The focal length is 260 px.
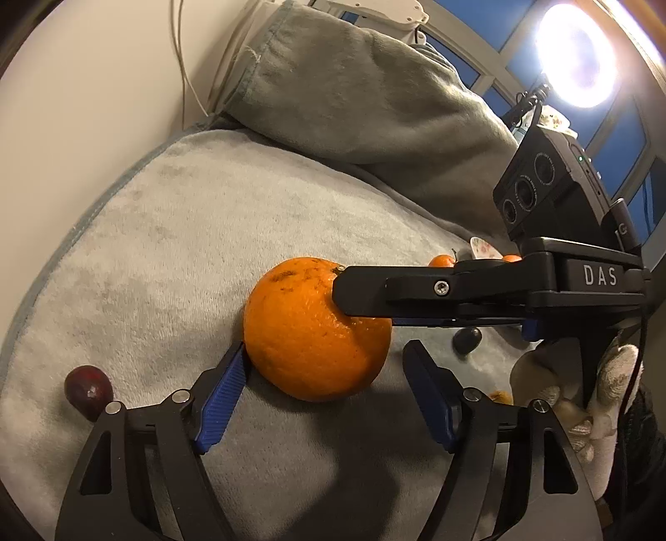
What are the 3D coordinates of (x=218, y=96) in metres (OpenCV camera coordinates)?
(-0.131, -0.216, 0.231)

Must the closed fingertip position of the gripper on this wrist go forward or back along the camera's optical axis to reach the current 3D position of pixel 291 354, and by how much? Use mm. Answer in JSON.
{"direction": "back", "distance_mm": 39}

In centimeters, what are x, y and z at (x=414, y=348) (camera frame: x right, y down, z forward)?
(3.8, 3.1, 10.3)

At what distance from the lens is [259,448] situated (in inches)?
3.45

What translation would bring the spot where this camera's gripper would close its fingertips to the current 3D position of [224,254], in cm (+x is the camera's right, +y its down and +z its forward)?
(-6.3, -4.8, 1.8)

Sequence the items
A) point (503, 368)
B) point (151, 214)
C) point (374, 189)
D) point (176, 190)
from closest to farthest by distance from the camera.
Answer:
point (151, 214), point (176, 190), point (503, 368), point (374, 189)

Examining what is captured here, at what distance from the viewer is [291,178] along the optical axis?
0.244 m

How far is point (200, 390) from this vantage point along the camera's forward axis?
0.073 m

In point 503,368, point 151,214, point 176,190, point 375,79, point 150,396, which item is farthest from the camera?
point 375,79

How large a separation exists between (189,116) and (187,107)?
0.015 meters

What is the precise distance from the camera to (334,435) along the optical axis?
10.7 cm

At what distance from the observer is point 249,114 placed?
231 millimetres

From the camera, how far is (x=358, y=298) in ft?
0.296

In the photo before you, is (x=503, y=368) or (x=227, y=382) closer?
(x=227, y=382)

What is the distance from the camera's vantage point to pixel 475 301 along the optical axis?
0.068m

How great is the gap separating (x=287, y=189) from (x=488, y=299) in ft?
0.672

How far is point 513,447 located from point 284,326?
0.093 meters

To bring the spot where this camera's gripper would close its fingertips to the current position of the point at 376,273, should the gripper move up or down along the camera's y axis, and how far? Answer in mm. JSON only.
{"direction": "up", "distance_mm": 36}

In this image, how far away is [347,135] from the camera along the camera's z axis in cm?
27.6

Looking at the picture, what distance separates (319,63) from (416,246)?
244mm

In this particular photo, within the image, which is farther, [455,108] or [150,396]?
[455,108]

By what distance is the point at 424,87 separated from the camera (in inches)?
8.88

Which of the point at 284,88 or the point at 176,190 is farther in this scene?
the point at 284,88

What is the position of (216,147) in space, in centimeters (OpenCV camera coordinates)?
(-11.3, -13.1, 21.9)

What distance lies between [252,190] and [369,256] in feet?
0.381

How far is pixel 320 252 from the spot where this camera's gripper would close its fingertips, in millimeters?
82

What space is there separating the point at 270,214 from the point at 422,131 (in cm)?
22.4
